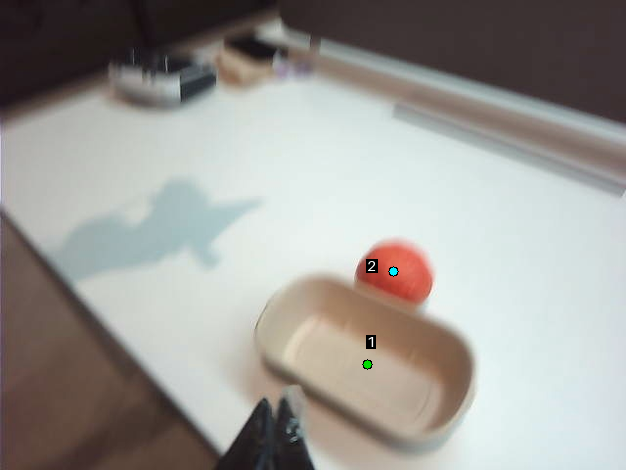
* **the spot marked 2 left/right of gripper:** right
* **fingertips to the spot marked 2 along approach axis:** 28 cm
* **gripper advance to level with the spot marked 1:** 23 cm
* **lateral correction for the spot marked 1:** 5 cm right
